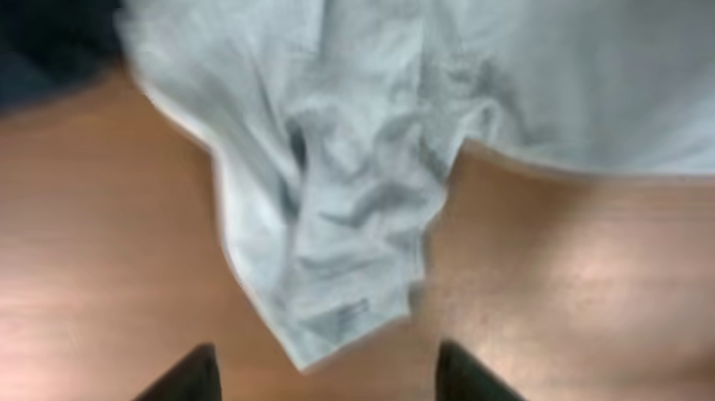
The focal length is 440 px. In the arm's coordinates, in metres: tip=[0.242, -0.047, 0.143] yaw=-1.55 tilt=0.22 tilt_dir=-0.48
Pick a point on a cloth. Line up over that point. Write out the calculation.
Cloth: pixel (331, 68)
Going straight down, the gripper lands at: (300, 199)
Gap right in the image ≈ 0.015 m
Gap up in the image ≈ 0.069 m
Image right, in the arm's axes = (cos(yaw), sin(yaw)) = (cos(-1.55), sin(-1.55)) = (0.021, -1.000)
Image up, in the arm's axes = (-sin(yaw), cos(yaw)) = (1.000, 0.021)
Move = gap right × image right + gap up × image up = 0.015 × (0.021, -1.000) + 0.069 × (1.000, 0.021) = (0.069, -0.014) m
Goal = tip + move = (0.242, -0.047) + (0.069, -0.014) = (0.311, -0.061) m
Distance to move = √(0.069² + (-0.014)²) = 0.070 m
Lined up already (within 0.02 m)? 0.070 ≥ 0.02, so no
